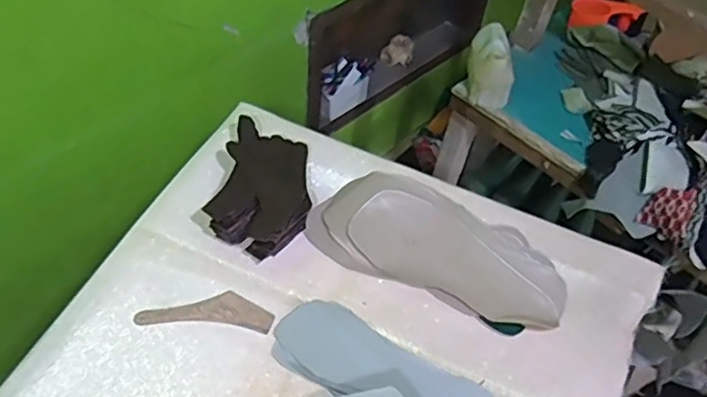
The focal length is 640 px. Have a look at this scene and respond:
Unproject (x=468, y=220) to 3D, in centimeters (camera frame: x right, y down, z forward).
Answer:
(14.3, 2.7, 79.2)

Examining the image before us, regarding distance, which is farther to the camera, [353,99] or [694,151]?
[353,99]

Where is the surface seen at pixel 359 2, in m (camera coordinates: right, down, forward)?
(0.013, -0.439, 1.422)

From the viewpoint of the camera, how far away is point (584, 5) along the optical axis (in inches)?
48.14

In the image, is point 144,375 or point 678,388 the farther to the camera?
point 678,388

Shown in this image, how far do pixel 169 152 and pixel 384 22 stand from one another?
0.735 meters

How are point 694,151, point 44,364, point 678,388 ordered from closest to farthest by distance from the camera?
point 44,364, point 694,151, point 678,388

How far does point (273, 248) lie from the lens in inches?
29.90

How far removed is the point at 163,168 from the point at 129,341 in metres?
0.550

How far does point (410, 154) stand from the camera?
183.0 cm

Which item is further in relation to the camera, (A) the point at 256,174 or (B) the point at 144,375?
(A) the point at 256,174

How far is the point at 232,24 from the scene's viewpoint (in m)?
1.112

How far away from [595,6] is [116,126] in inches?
35.98

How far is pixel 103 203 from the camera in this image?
1.160 m

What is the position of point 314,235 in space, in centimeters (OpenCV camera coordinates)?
(-4.9, 4.6, 78.9)

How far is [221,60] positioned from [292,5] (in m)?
0.173

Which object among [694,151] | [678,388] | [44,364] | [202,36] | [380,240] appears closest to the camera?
[44,364]

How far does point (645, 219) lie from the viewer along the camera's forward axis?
3.207ft

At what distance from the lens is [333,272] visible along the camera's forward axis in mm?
769

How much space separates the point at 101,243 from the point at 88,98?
1.014 feet

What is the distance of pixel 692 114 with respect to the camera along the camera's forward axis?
1087 mm

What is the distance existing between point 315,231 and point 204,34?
480 mm

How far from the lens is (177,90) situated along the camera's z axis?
1095 millimetres
